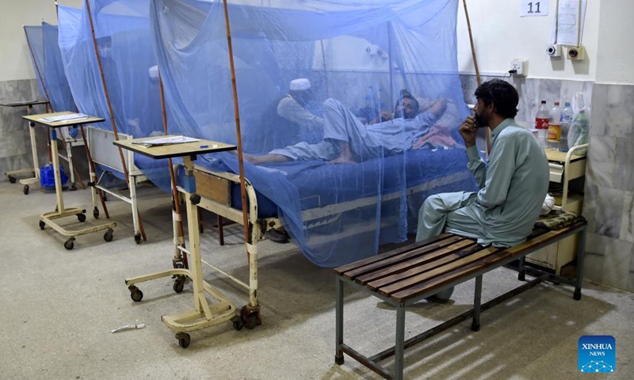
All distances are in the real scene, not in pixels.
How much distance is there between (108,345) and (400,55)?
2.33 m

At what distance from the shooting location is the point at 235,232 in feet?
14.6

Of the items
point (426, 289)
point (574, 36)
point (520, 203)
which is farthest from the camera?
point (574, 36)

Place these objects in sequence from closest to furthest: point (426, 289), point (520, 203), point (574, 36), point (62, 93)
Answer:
point (426, 289) < point (520, 203) < point (574, 36) < point (62, 93)

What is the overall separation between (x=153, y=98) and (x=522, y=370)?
308 centimetres

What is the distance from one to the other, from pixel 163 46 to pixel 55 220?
8.00 feet

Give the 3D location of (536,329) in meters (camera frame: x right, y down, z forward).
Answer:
(1.13, 0.72, 2.84)

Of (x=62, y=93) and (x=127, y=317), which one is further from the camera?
(x=62, y=93)

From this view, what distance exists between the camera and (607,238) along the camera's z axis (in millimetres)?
3305

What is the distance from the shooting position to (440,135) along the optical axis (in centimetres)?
367

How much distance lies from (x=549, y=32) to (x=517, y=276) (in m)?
1.63

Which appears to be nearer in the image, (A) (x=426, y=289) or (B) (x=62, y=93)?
(A) (x=426, y=289)

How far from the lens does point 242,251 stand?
4.01 metres

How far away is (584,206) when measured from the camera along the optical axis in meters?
3.39

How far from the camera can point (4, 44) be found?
6039mm

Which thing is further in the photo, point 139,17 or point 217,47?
point 139,17

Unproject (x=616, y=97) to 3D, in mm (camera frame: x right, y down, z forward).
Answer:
(1706, -525, 3143)

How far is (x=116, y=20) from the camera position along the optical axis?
4.10 meters

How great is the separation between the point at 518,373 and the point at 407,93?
1.77 metres

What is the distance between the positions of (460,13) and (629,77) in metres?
1.46

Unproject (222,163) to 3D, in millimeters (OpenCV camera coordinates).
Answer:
(-544, -152, 3172)

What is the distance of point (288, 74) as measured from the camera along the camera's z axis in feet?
9.74

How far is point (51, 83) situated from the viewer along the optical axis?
5883 millimetres
